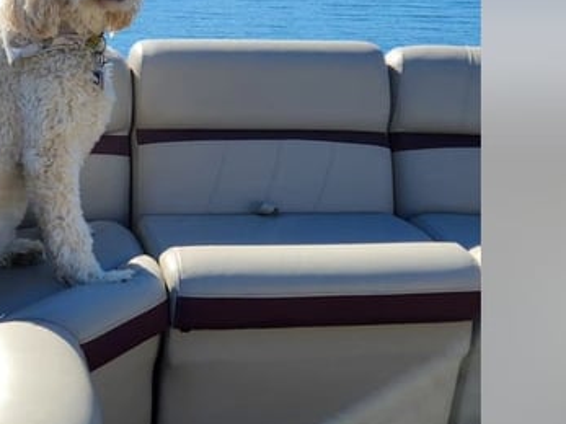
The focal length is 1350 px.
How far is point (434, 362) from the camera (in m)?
2.49
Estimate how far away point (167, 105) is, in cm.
284.7
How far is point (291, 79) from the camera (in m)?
2.91
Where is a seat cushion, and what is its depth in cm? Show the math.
Location: (322, 284)
Endpoints: (172, 284), (478, 284)
Apparent span = 478 - 172 = 306 px
Actual span: about 54.3 cm
Distance = focal length * actual span / apparent span = 1350 * 54.3 / 306 = 239.6 cm
